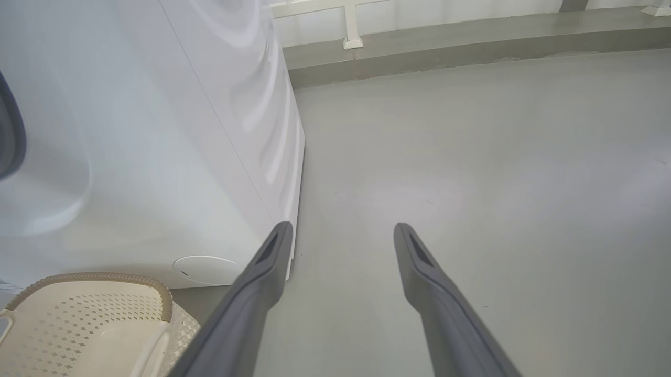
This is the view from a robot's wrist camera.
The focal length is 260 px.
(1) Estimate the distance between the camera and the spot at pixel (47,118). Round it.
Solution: around 0.22 m
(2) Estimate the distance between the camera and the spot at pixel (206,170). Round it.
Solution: around 0.25 m
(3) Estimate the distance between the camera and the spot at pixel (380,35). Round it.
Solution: around 1.04 m
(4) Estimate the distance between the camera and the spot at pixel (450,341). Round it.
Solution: around 0.06 m
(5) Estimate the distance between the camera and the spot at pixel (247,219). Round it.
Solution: around 0.32 m
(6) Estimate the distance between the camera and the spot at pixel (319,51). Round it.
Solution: around 1.01 m
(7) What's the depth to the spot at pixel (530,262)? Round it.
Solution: around 0.45 m
